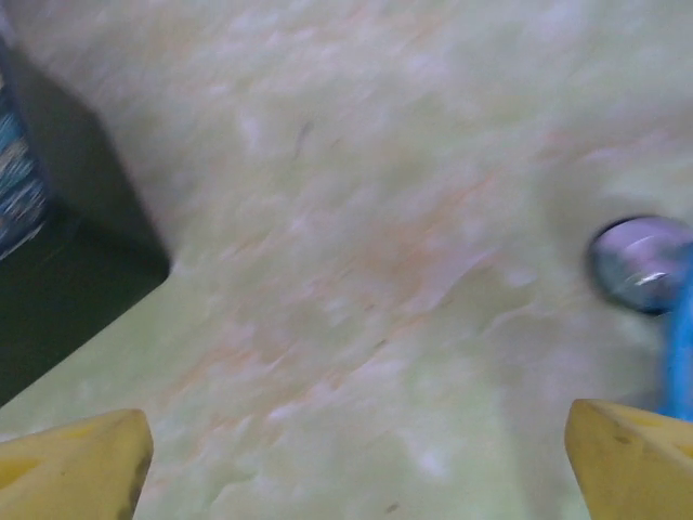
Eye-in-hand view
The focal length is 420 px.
Input: the depth at the spot at (73, 458)? Tell me briefly.
Output: I'd say 71 mm.
Input: The spot at (70, 235) is how far from the camera? Tell me briefly.
Output: Looks like 185 mm.
Input: 500 mm — is the spot at (403, 85) closer than that to the camera?
Output: Yep
Input: Need depth of the spot at (105, 172) from the camera. Tell me briefly.
Output: It's 252 mm away.
Input: Tell me how far into the scene the spot at (570, 172) sits, measured from the camera. Tell me briefly.
Output: Close to 211 mm.
Input: Let me check the distance from the spot at (105, 172) to the spot at (70, 235). Tell me briefly.
Output: Estimated: 82 mm.
Input: how far between the spot at (73, 458) and the spot at (55, 440)
Tell me briefly.
Output: The distance is about 8 mm.
Input: The spot at (92, 502) — depth? Tell me briefly.
Output: I'd estimate 75 mm.
